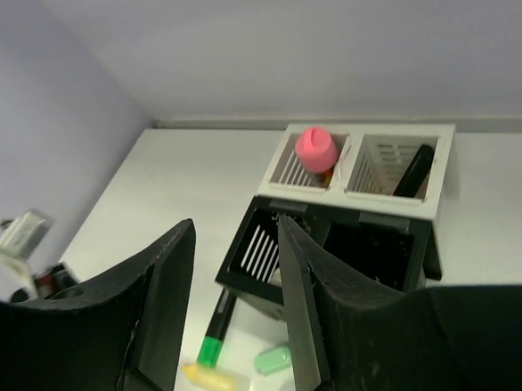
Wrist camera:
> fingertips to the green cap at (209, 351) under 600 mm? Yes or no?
Yes.
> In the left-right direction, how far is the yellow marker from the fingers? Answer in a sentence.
That's 39 mm to the left.
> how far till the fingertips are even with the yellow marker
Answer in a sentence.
It's 7 mm.
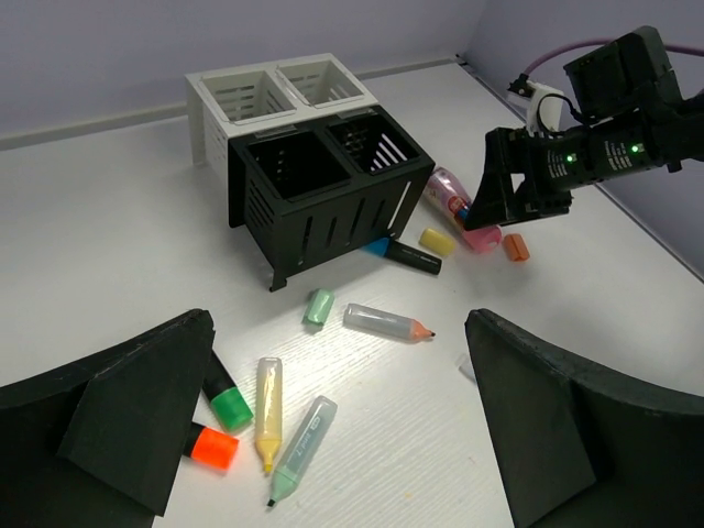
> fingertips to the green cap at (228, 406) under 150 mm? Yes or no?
No.
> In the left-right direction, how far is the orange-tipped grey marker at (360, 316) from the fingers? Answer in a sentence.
That's 12 mm to the right.
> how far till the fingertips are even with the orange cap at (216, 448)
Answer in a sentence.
It's 30 mm.
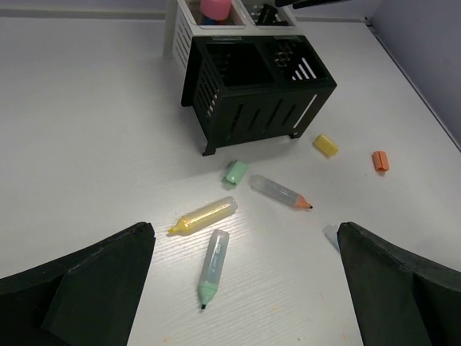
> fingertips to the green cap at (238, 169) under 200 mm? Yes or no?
No.
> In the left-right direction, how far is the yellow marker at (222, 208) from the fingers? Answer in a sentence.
That's 43 mm to the left.
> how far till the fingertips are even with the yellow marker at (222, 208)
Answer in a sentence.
It's 175 mm.
